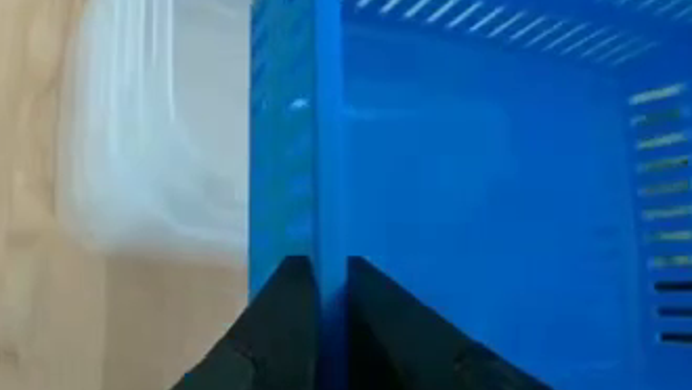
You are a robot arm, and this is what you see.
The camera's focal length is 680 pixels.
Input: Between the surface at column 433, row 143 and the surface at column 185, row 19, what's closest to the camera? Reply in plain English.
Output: Measured from the camera, the closer of the surface at column 433, row 143 and the surface at column 185, row 19 is the surface at column 433, row 143.
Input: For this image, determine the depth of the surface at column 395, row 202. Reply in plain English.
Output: Relative to the camera, the surface at column 395, row 202 sits at a depth of 0.18 m.
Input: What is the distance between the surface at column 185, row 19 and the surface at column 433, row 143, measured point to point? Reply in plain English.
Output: From the surface at column 185, row 19 to the surface at column 433, row 143 it is 0.21 m.
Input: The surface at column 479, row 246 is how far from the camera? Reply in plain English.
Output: Judging by eye, the surface at column 479, row 246 is 0.19 m from the camera.
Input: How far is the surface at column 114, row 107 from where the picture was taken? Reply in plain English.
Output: The surface at column 114, row 107 has a depth from the camera of 0.25 m.
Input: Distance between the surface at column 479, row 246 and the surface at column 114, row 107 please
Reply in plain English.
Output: Taking depth into account, the surface at column 479, row 246 and the surface at column 114, row 107 are 0.15 m apart.
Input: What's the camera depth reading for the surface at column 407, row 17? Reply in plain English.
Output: In this image, the depth of the surface at column 407, row 17 is roughly 0.17 m.
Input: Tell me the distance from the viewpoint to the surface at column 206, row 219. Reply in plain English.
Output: Along the camera's viewing axis, the surface at column 206, row 219 is 0.27 m out.
